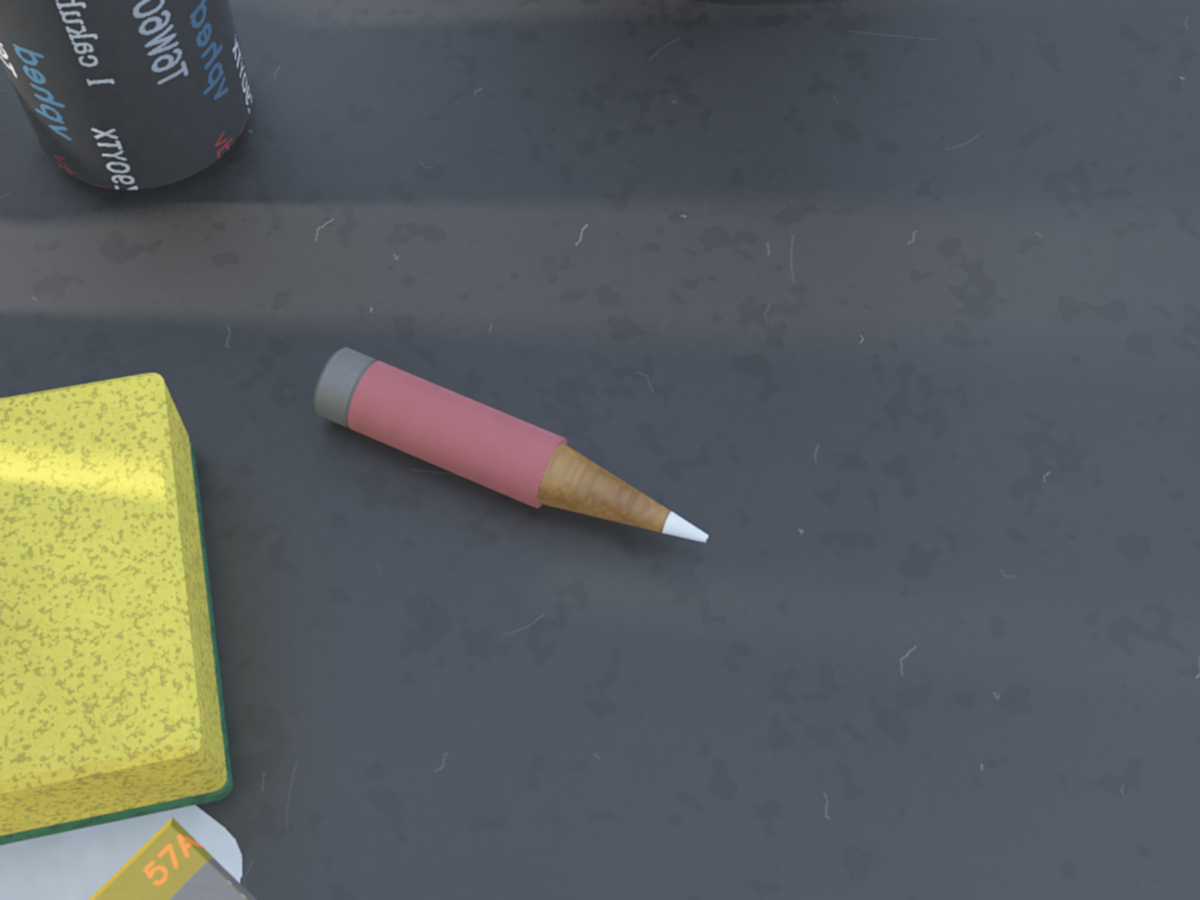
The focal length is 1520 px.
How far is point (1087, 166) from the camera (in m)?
0.435
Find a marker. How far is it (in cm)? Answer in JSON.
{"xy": [480, 443], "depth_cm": 36.7}
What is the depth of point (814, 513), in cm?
38.1
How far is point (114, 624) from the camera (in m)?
0.322
